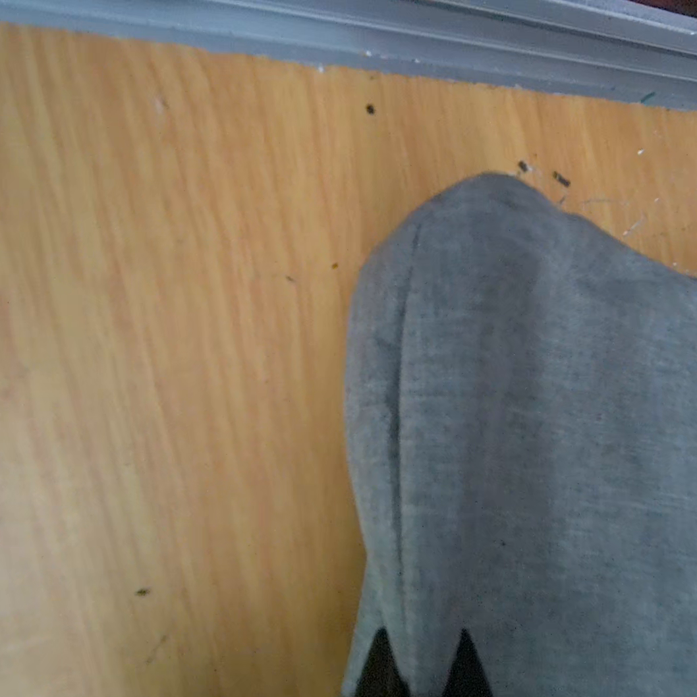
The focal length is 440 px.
distance from fingertips to the laptop bag at (657, 479): 84 millimetres
